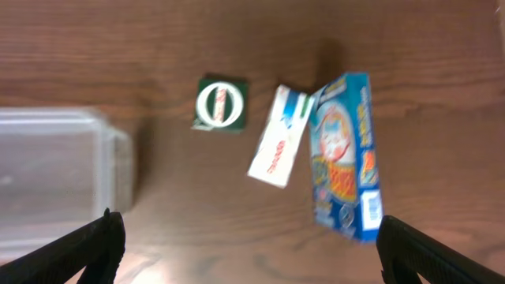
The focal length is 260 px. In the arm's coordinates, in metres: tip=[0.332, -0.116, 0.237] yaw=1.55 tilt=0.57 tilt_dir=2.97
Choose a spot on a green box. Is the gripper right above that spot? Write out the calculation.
Green box: pixel (222, 97)
Where the gripper would land: (232, 192)
Gap right in the image ≈ -0.016 m
Gap up in the image ≈ 0.120 m
Image right, in the arm's axes = (cos(yaw), sin(yaw)) = (cos(1.55), sin(1.55)) = (0.021, 1.000)
Image up, in the arm's axes = (-sin(yaw), cos(yaw)) = (-1.000, 0.021)
Move = gap right · image right + gap up · image up = -0.016 · (0.021, 1.000) + 0.120 · (-1.000, 0.021) = (-0.120, -0.013) m
Target = tip + move = (0.332, -0.116) + (-0.120, -0.013) = (0.212, -0.129) m
Distance to move = √((-0.120)² + (-0.013)²) = 0.121 m
Lined up (within 0.02 m)? 0.121 ≥ 0.02, so no
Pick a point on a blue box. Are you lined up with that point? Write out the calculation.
Blue box: pixel (348, 209)
Where the gripper would land: (232, 192)
Gap right in the image ≈ 0.117 m
Gap up in the image ≈ -0.012 m
Image right, in the arm's axes = (cos(yaw), sin(yaw)) = (cos(1.55), sin(1.55)) = (0.021, 1.000)
Image up, in the arm's axes = (-sin(yaw), cos(yaw)) = (-1.000, 0.021)
Move = gap right · image right + gap up · image up = 0.117 · (0.021, 1.000) + (-0.012) · (-1.000, 0.021) = (0.014, 0.117) m
Target = tip + move = (0.332, -0.116) + (0.014, 0.117) = (0.346, 0.001) m
Distance to move = √(0.014² + 0.117²) = 0.118 m
Lined up (within 0.02 m)? 0.118 ≥ 0.02, so no
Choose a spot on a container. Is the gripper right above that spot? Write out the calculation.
Container: pixel (67, 160)
Where the gripper would land: (232, 192)
Gap right in the image ≈ -0.212 m
Gap up in the image ≈ 0.039 m
Image right, in the arm's axes = (cos(yaw), sin(yaw)) = (cos(1.55), sin(1.55)) = (0.021, 1.000)
Image up, in the arm's axes = (-sin(yaw), cos(yaw)) = (-1.000, 0.021)
Move = gap right · image right + gap up · image up = -0.212 · (0.021, 1.000) + 0.039 · (-1.000, 0.021) = (-0.043, -0.211) m
Target = tip + move = (0.332, -0.116) + (-0.043, -0.211) = (0.289, -0.327) m
Distance to move = √((-0.043)² + (-0.211)²) = 0.215 m
Lined up (within 0.02 m)? 0.215 ≥ 0.02, so no
